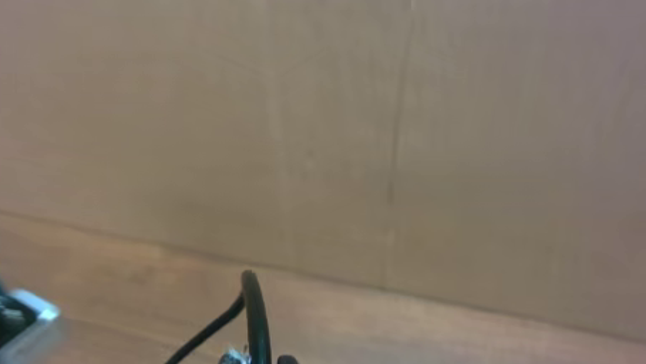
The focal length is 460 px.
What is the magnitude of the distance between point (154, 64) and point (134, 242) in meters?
0.381

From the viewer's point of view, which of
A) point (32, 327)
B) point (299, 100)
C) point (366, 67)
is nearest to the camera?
point (32, 327)

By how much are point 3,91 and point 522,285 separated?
76.0 cm

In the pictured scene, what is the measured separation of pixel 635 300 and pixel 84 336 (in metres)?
0.729

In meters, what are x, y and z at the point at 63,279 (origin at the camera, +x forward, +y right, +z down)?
(0.727, -0.439, 0.164)

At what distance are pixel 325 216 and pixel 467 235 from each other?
0.580 feet

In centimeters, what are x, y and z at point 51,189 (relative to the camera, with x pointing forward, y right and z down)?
(76.0, -47.5, 1.3)

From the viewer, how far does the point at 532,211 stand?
525mm

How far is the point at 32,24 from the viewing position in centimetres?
53.4

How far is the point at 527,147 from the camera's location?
47.6 centimetres

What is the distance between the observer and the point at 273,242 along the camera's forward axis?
68.3cm

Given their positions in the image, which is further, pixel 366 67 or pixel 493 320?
pixel 493 320

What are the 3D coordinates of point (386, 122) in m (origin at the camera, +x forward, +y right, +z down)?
(0.500, 0.065, -0.061)

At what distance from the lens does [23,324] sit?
0.239 m

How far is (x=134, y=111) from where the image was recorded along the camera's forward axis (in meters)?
0.585

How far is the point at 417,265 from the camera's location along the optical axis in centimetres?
63.1

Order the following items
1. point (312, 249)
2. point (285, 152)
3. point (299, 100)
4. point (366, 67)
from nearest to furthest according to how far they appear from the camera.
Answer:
point (366, 67) < point (299, 100) < point (285, 152) < point (312, 249)

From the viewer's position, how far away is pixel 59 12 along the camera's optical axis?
513 millimetres

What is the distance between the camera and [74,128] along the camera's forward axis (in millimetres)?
638

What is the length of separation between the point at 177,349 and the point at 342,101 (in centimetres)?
41.3

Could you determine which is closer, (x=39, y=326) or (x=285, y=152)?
(x=39, y=326)

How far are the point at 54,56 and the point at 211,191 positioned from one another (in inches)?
10.46

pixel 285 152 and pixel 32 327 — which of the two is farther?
pixel 285 152
